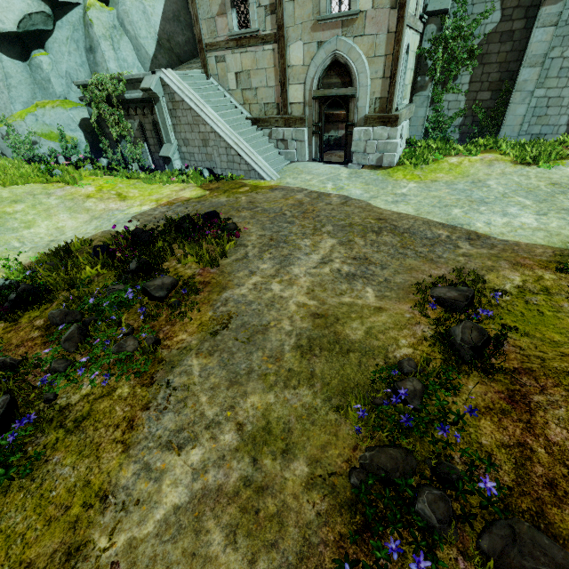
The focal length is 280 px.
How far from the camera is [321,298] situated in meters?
5.09

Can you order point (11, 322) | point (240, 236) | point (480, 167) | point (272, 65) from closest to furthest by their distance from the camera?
1. point (11, 322)
2. point (240, 236)
3. point (480, 167)
4. point (272, 65)

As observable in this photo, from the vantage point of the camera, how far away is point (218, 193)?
408 inches

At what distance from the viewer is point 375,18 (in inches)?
362

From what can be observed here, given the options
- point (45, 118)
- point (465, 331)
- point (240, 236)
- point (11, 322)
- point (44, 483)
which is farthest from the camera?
point (45, 118)

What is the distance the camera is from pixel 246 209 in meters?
8.84

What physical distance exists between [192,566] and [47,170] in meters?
13.7

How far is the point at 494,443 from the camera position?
2768 millimetres

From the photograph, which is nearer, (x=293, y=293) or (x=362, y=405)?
(x=362, y=405)

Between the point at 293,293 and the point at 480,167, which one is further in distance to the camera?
the point at 480,167

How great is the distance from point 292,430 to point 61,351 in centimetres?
377

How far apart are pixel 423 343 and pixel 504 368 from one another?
0.93m

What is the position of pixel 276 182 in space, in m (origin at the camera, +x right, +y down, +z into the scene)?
(-0.29, -3.92, 10.97)

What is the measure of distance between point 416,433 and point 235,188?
32.2 ft

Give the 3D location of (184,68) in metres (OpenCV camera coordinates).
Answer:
(-5.30, -11.46, 15.06)

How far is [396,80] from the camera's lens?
32.0 ft

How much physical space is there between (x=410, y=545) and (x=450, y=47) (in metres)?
16.2

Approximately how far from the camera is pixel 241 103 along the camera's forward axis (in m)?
12.9

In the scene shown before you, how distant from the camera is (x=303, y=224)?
763 centimetres

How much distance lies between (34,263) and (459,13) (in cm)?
1717

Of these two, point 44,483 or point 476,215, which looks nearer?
point 44,483

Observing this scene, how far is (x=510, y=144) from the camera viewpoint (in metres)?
11.2

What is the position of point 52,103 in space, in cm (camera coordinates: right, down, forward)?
(-1233, -963, 1514)
